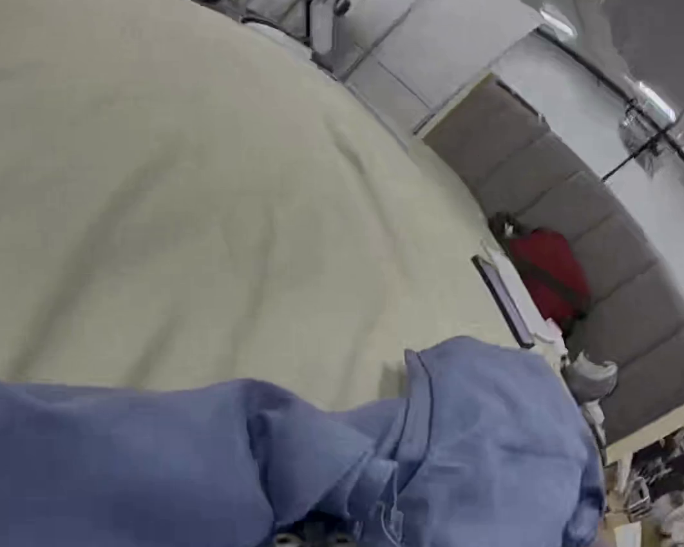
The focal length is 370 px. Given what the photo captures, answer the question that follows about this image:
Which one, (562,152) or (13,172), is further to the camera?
(562,152)

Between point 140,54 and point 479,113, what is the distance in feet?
3.704

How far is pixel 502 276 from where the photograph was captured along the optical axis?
26.37 inches

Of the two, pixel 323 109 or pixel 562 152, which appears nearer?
pixel 323 109

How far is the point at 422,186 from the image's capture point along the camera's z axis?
2.056ft

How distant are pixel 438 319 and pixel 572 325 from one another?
66.5 cm

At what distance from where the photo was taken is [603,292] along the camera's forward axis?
2.511 feet

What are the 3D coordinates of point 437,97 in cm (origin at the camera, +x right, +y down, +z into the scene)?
(73.1, -137.5, 260.9)

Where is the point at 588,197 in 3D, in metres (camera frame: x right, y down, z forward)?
(0.647, -0.234, 0.836)

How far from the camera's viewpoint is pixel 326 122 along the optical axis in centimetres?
46.1

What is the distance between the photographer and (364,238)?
0.279 m

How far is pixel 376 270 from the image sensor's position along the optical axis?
25.7 cm

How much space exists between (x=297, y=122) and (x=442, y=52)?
9.490ft

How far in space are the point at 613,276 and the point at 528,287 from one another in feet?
0.812

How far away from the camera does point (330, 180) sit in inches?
12.35

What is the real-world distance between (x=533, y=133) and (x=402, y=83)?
2.171m

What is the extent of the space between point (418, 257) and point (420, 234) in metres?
0.068

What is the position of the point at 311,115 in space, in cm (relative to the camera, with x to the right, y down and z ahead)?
(-3.5, -19.9, 43.7)

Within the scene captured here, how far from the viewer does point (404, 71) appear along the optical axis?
280.8cm

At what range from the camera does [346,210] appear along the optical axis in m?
0.289

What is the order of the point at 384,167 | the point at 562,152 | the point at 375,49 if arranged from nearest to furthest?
the point at 384,167
the point at 562,152
the point at 375,49

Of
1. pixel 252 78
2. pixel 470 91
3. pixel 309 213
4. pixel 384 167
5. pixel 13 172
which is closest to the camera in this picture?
pixel 13 172

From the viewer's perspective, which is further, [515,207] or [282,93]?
[515,207]
